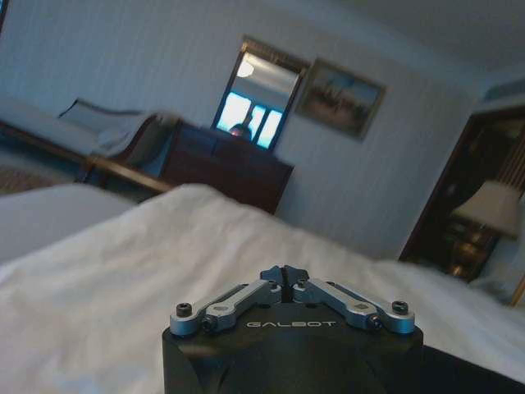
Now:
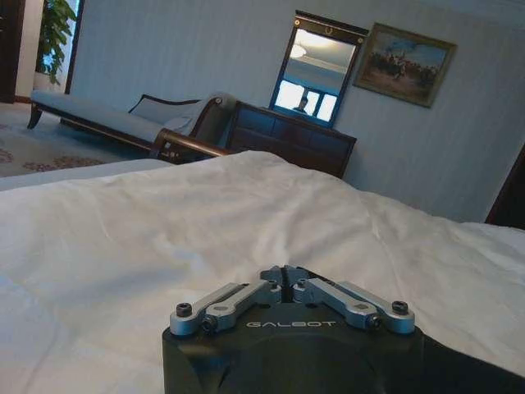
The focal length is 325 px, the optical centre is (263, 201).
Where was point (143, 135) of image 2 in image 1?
[73, 146]
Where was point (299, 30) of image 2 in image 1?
[246, 53]
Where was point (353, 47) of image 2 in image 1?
[297, 75]
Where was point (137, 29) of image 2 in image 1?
[74, 29]
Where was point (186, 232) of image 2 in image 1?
[85, 343]
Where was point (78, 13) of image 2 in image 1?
[2, 0]
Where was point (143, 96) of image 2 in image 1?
[77, 101]
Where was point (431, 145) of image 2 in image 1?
[362, 176]
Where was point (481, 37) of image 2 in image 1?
[407, 83]
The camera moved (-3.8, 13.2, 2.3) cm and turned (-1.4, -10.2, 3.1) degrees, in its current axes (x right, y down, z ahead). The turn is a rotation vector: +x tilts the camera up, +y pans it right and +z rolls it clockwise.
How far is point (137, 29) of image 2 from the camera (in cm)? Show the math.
In image 1: (74, 29)
Lens distortion: small
Corrected for the turn = (74, 29) rotated by (1.4, 10.2, -3.1) degrees = (135, 42)
Shift in y = 42 − 29 = 13 px
Pixels from centre = 42 − 201 = -159 px
Depth = (focal length × move down − pixels from centre × move ahead) / shift = (325 × 13.2 − (-159) × 2.3) / 13 = (4290 − (-365.7)) / 13 = 4655.7 / 13 = 358.1 cm
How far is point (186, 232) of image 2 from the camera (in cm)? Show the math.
In image 1: (85, 343)
Lens distortion: small
Corrected for the turn = (85, 343) rotated by (1.4, 10.2, -3.1) degrees = (162, 331)
Shift in y = 331 − 232 = 99 px
Pixels from centre = 331 − 201 = 130 px
Depth = (focal length × move down − pixels from centre × move ahead) / shift = (325 × 13.2 − 130 × 2.3) / 99 = (4290 − 299) / 99 = 3991 / 99 = 40.3 cm
